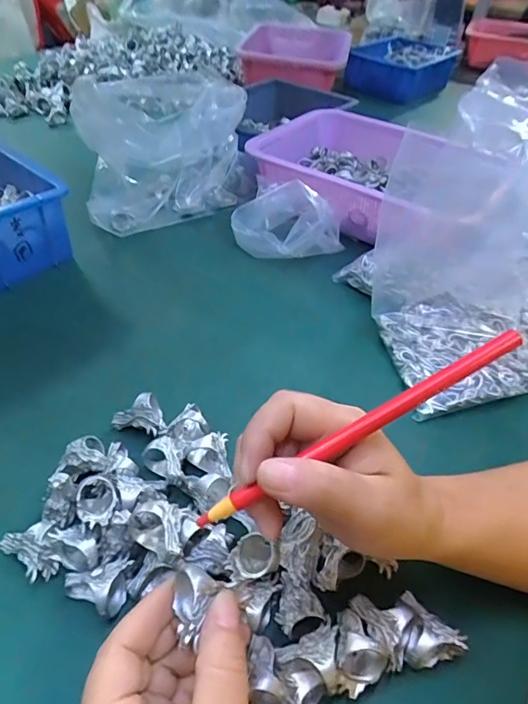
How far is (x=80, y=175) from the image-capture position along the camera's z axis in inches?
33.29

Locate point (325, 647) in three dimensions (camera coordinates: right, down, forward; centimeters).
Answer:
(3.3, 15.8, 24.4)

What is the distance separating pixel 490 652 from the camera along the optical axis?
0.264 metres

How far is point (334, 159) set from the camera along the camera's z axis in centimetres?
65.0

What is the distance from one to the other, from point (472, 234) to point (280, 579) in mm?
376

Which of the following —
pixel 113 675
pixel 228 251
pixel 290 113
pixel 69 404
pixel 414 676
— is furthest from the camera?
pixel 290 113

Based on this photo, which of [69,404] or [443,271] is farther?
[443,271]

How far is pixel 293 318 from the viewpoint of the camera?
1.594ft

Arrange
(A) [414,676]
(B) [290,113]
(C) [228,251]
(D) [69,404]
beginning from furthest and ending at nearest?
(B) [290,113] → (C) [228,251] → (D) [69,404] → (A) [414,676]

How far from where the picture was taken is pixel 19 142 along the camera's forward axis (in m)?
0.804

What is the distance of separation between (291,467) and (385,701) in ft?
0.508

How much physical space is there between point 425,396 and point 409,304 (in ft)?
0.876

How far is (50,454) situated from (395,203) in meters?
0.407

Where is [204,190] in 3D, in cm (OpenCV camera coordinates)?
(-8.2, -22.4, 63.5)

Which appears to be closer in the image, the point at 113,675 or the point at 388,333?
the point at 113,675

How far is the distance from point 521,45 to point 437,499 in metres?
0.924

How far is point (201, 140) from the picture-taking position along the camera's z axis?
1.982ft

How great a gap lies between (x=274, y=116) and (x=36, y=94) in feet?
1.410

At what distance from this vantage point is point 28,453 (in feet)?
1.125

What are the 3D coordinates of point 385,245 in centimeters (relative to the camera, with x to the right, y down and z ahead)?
(13.1, -11.4, 49.2)

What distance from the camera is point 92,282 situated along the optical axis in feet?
1.656

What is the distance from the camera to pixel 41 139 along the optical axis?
2.637ft
